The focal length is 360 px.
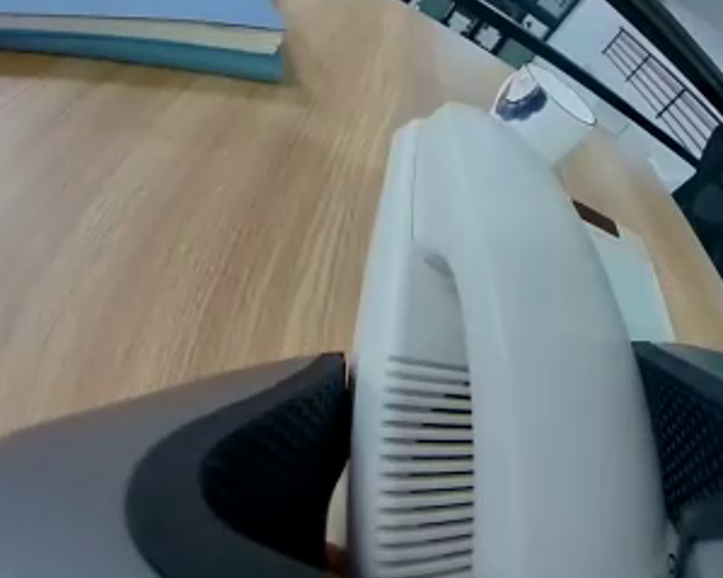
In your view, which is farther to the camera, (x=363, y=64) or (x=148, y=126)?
(x=363, y=64)

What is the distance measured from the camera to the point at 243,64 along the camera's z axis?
22.1cm

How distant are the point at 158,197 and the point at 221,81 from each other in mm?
99

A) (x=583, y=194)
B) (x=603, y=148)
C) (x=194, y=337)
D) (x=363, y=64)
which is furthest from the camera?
(x=603, y=148)

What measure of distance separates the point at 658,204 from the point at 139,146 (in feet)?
2.17

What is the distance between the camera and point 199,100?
20.8 cm

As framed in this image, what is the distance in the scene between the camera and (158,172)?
7.16 inches

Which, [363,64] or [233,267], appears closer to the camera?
[233,267]

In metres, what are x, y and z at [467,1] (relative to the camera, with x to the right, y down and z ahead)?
(0.173, -0.540, 0.531)

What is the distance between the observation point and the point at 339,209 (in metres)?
0.22

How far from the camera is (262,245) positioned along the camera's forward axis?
0.614 feet

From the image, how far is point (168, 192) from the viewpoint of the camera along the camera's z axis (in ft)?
0.59

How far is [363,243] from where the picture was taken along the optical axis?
0.21m

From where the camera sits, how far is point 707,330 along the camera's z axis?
0.32 m

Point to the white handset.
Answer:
(489,344)

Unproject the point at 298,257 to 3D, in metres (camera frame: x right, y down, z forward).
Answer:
(-0.032, -0.015, 0.192)

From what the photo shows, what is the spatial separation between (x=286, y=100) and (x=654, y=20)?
2.546ft

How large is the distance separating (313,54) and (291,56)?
0.02m
